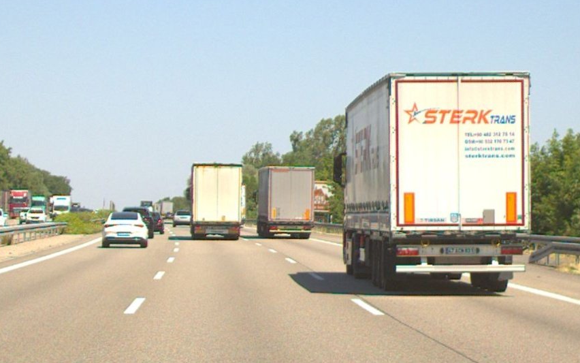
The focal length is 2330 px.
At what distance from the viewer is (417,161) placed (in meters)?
41.2

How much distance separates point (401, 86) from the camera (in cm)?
4436

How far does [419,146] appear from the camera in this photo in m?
41.1

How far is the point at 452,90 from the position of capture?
136ft

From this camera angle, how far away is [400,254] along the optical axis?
4724cm

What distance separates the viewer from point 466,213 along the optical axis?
41185 mm

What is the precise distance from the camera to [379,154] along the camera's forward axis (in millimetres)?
51359
